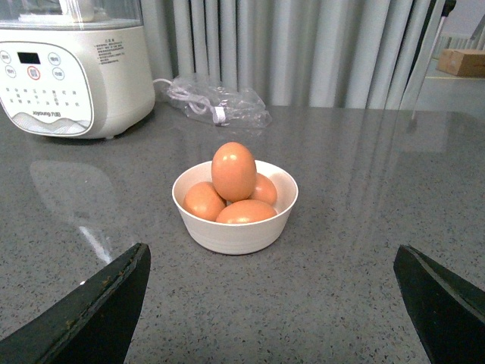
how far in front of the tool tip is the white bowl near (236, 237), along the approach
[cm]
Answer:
12.0
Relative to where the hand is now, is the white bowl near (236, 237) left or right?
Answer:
left
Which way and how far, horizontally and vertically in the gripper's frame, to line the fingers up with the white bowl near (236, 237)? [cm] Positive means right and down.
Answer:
(-1.4, 9.3)
